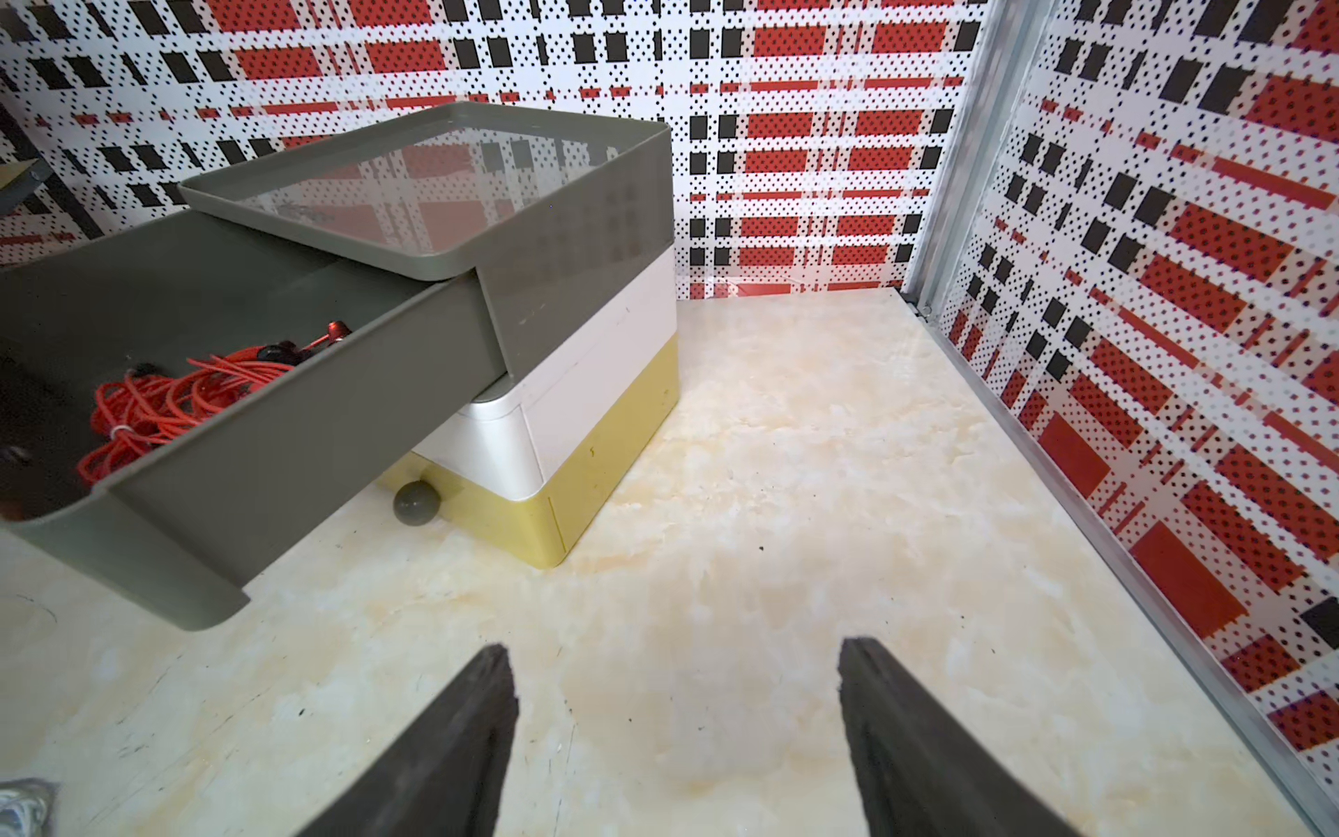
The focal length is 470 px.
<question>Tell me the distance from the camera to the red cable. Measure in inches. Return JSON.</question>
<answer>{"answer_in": 8.1}</answer>
